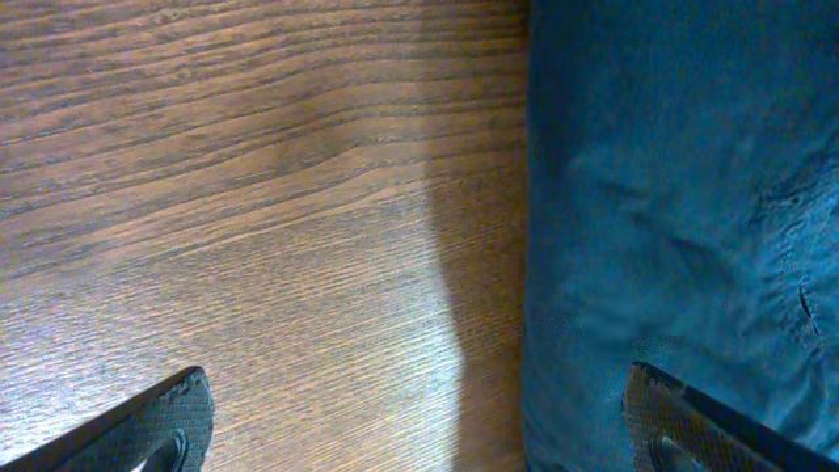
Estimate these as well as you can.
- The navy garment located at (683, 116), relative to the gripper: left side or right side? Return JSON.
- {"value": "right"}
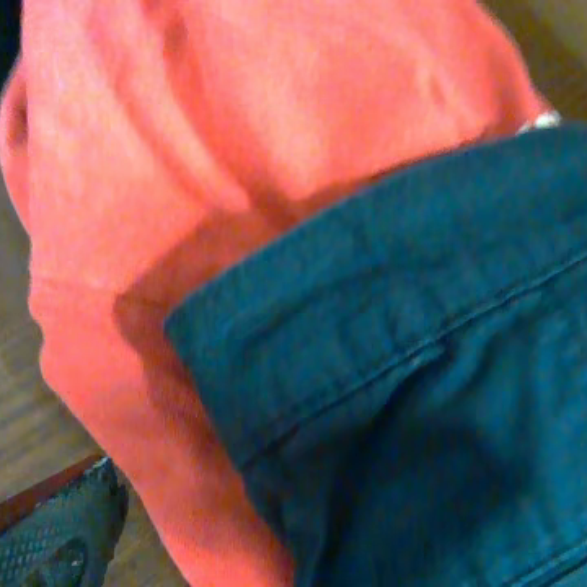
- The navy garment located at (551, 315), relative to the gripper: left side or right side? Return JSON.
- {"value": "right"}
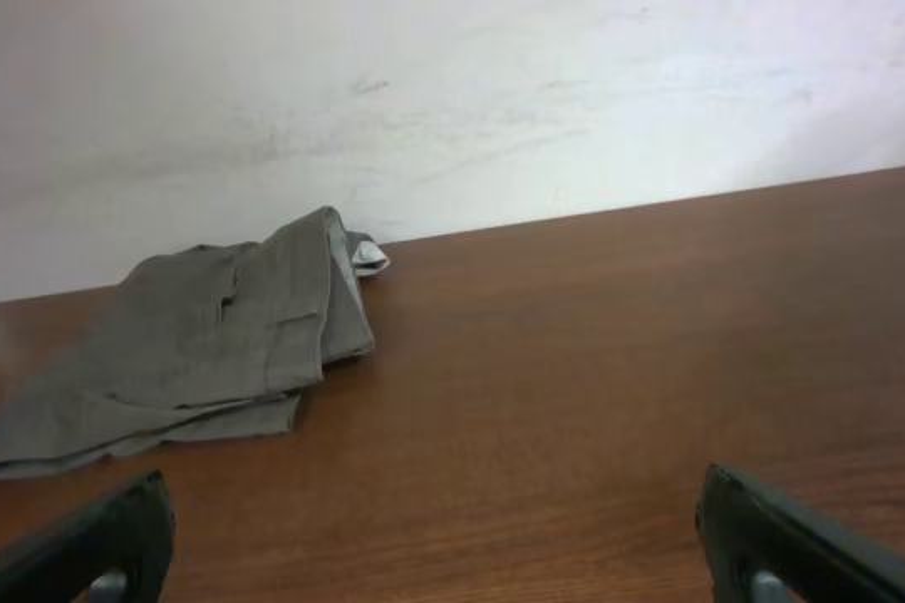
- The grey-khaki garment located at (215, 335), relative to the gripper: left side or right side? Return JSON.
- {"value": "left"}
